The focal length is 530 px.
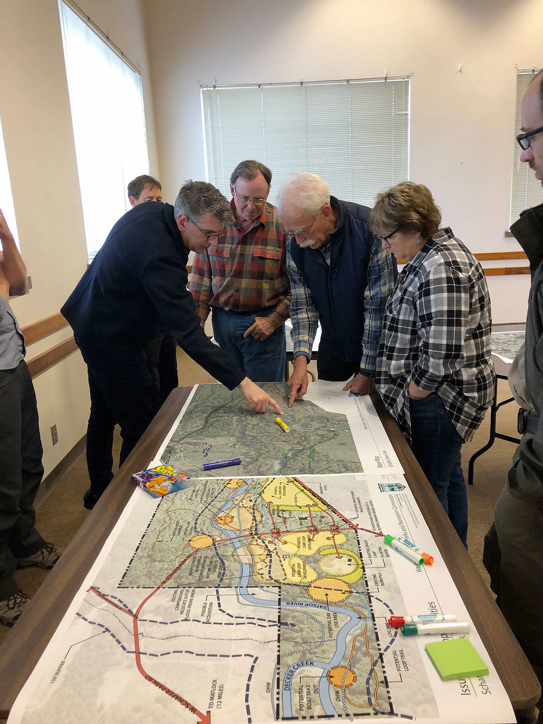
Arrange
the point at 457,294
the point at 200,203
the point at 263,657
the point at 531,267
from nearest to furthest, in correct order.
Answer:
the point at 263,657 < the point at 531,267 < the point at 457,294 < the point at 200,203

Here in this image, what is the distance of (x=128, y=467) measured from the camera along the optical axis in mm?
1375

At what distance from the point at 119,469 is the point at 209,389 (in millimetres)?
678

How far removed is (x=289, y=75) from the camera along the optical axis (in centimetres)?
517

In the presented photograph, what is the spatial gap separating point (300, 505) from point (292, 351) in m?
1.36

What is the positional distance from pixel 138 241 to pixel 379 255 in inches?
32.3

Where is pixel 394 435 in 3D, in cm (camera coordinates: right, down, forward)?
(35, 21, 152)

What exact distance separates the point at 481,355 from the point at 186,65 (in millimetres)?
4820

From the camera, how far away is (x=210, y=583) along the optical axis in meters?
0.93

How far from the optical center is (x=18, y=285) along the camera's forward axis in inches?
79.6

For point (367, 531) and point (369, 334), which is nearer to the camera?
point (367, 531)

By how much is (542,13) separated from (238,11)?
9.51 ft

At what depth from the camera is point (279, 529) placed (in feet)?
3.52

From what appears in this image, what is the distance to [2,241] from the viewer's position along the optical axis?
191 centimetres

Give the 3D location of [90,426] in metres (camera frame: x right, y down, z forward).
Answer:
(-0.84, 0.30, 2.46)

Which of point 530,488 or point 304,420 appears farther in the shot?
point 304,420

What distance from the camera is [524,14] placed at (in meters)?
5.05

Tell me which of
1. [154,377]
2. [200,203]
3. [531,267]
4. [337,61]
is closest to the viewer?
[531,267]

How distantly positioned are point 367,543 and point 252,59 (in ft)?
17.3

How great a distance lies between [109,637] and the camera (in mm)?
821

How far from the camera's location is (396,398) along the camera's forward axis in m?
1.65

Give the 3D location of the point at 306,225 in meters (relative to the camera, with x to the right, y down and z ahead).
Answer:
(0.12, -0.47, 1.81)

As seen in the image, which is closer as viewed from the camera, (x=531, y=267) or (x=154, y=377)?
(x=531, y=267)
